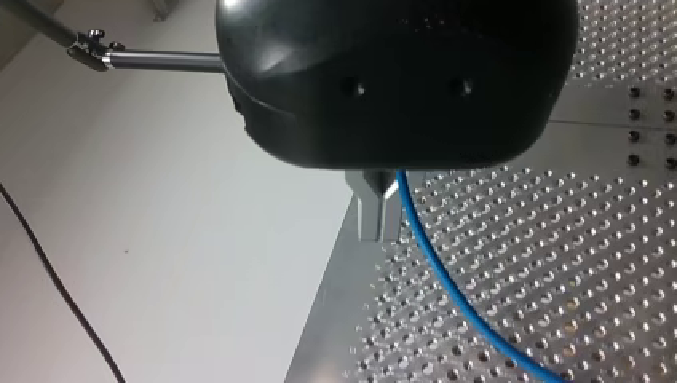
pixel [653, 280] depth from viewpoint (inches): 15
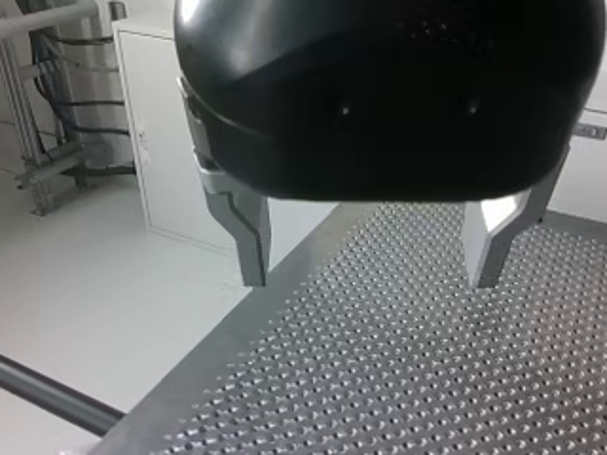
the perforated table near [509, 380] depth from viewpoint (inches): 23
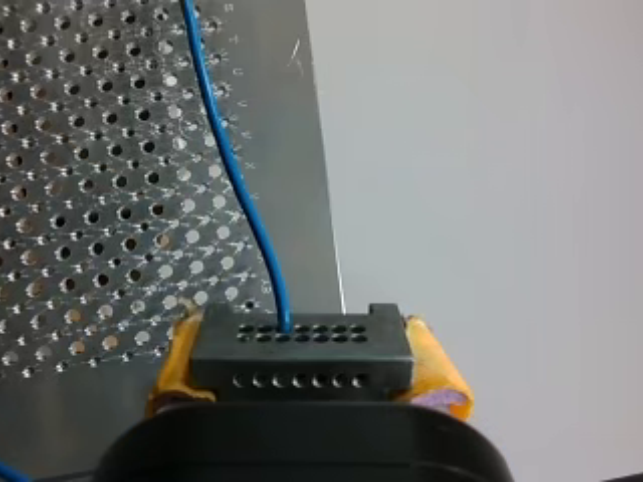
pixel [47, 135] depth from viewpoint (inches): 14
